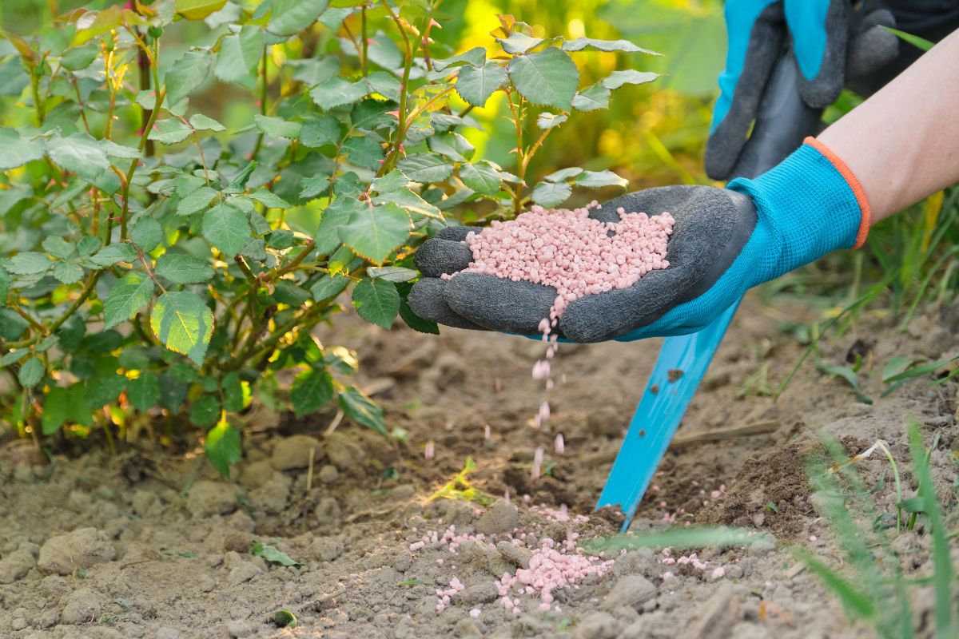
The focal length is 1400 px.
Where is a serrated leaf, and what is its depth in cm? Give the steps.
Location: (605, 46)
Edges: (563, 42), (660, 53)
Apparent span = √((660 - 563)² + (53 - 42)²) = 98 px
True span ≈ 4.7 cm
Depth = focal length × true span / apparent span = 1400 × 4.7 / 98 = 67.1 cm
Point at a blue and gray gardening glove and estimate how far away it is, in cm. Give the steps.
Location: (696, 257)
Edges: (420, 315), (865, 203)
Apparent span = √((865 - 420)² + (315 - 203)²) = 459 px
True span ≈ 23.2 cm
Depth = focal length × true span / apparent span = 1400 × 23.2 / 459 = 70.8 cm
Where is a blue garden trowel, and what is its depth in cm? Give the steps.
Location: (704, 344)
Edges: (623, 528), (796, 68)
Apparent span = √((796 - 623)² + (528 - 68)²) = 491 px
True span ≈ 28.5 cm
Depth = focal length × true span / apparent span = 1400 × 28.5 / 491 = 81.3 cm
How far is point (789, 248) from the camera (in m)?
0.737
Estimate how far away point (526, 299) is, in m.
0.689
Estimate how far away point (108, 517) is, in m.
0.784
